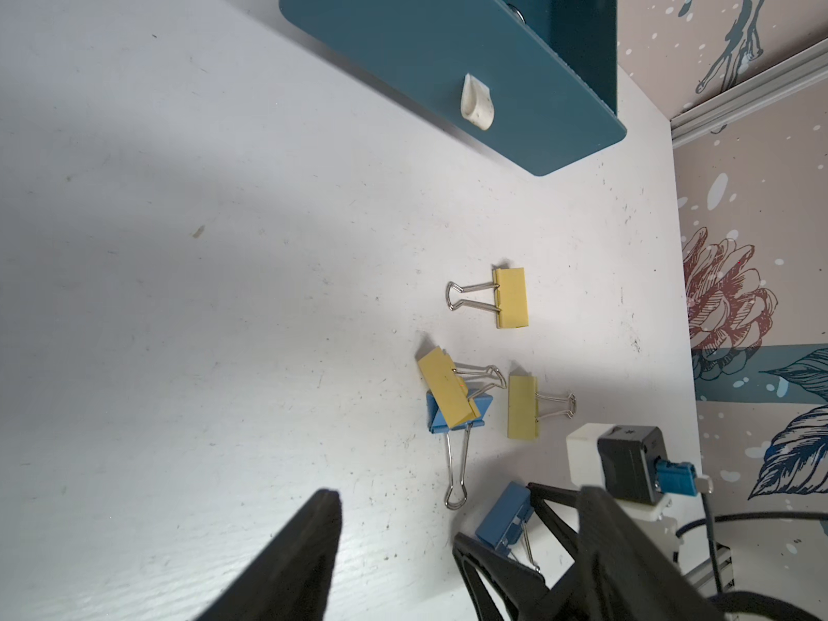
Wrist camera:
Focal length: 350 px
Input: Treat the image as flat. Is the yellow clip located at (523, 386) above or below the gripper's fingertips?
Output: above
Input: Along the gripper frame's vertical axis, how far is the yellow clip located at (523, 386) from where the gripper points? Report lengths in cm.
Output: down by 11.4
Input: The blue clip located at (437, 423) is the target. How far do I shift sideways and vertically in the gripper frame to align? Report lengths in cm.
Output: left by 1.7; down by 10.0
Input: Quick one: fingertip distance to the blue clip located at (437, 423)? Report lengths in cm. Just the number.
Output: 16.4
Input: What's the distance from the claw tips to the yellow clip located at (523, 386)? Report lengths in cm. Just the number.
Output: 22.3
